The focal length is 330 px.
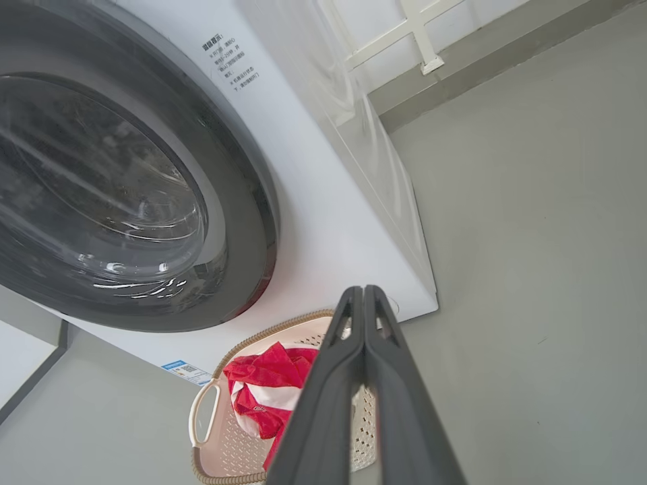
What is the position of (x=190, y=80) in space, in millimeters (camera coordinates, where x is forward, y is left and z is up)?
(306, 120, 147)

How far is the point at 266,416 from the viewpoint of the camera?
0.51m

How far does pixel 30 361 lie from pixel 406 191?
1524mm

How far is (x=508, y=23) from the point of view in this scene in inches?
37.40

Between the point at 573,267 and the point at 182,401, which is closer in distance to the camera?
the point at 573,267

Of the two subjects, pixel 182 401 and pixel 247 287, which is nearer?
pixel 247 287

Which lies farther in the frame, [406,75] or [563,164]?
[406,75]

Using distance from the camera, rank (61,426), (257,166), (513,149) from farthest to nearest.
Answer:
1. (61,426)
2. (513,149)
3. (257,166)

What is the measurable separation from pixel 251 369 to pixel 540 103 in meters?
0.85

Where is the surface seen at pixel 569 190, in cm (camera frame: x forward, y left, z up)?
(55.0, -44.0, 9.3)

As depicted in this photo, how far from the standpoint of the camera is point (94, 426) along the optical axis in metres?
0.97

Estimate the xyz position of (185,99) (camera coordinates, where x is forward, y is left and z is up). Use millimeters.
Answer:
(302, 122, 128)

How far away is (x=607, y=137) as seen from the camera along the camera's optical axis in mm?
569

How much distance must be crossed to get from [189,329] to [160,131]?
1.113 ft

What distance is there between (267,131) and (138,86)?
0.392 feet

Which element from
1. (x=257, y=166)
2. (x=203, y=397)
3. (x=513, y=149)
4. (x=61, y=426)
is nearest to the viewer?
(x=257, y=166)

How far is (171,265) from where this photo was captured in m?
0.51

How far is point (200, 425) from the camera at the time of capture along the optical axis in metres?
0.56

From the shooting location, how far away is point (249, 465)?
0.53 m

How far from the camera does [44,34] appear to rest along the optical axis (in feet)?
0.90

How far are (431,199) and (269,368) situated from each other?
51.0 centimetres

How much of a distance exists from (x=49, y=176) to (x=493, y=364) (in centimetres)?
64.8

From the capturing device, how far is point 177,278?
49.8 cm
